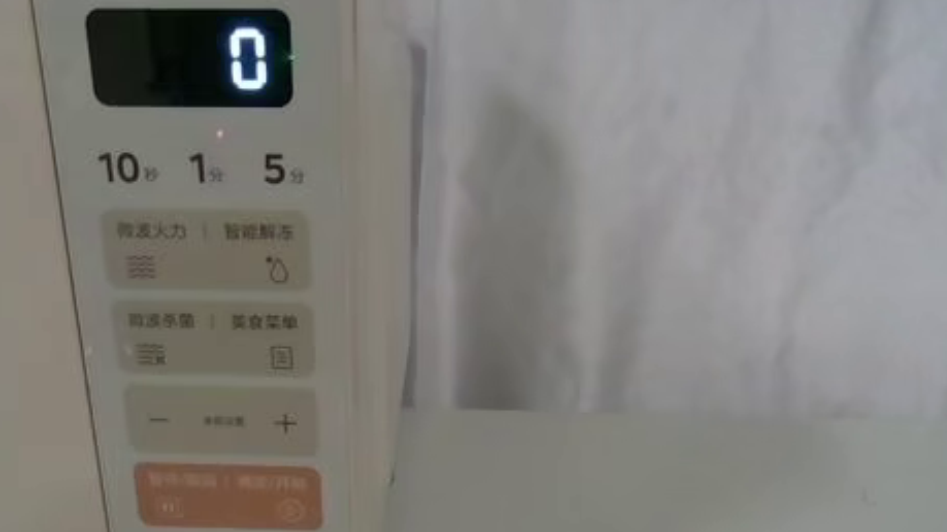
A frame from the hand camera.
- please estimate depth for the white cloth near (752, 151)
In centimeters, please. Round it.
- Approximately 54 cm.
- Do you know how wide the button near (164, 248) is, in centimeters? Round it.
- Looks like 2 cm.
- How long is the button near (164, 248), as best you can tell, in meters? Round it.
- Best guess, 0.06 m.
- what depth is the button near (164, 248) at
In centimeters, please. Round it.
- Somewhere near 23 cm.
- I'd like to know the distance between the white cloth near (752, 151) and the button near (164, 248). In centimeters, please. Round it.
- I'd say 44 cm.
